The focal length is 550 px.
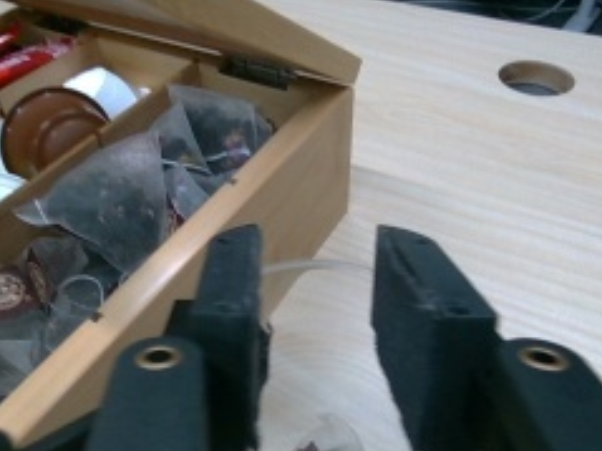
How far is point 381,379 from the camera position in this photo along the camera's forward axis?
22.4 cm

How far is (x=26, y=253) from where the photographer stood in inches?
7.99

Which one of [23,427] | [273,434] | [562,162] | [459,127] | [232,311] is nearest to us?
[232,311]

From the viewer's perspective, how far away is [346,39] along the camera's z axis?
17.54 inches

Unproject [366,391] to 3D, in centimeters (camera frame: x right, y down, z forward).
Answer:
(2.6, 6.7, 22.0)

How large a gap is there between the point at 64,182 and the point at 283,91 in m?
0.104

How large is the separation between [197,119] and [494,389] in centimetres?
18.9

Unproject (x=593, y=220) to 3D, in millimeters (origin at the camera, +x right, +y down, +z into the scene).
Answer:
(149, -2, 289)

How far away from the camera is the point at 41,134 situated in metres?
0.222

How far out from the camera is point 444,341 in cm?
7.5

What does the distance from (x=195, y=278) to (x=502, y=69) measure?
1.048 ft

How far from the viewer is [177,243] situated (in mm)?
175

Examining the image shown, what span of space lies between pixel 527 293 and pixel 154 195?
0.172 metres

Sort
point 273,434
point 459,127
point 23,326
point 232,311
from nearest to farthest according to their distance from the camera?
point 232,311
point 23,326
point 273,434
point 459,127

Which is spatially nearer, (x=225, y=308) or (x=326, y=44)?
(x=225, y=308)

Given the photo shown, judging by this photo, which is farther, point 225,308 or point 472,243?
point 472,243

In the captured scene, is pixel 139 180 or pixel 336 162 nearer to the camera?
pixel 139 180

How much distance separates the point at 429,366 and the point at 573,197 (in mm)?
262

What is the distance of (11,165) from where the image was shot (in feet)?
0.763

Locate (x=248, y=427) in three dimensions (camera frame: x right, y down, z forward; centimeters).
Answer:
(-0.7, 2.7, 7.4)

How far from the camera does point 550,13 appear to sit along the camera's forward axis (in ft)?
6.197

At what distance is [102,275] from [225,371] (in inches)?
5.34

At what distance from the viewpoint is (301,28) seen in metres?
0.192
